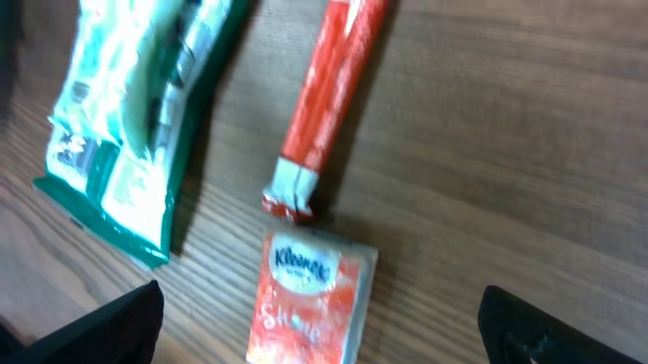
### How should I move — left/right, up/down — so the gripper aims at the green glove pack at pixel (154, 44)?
Left by 0.094 m, up by 0.065 m.

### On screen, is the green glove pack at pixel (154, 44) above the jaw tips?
Yes.

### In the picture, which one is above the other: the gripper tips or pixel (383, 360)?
The gripper tips.

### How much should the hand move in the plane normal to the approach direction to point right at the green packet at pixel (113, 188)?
Left by 0.145 m, down by 0.027 m.

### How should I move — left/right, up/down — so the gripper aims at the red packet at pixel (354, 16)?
Right by 0.015 m, up by 0.078 m.

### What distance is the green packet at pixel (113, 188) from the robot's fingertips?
About 0.197 m.

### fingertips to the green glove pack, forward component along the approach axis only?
About 0.125 m.

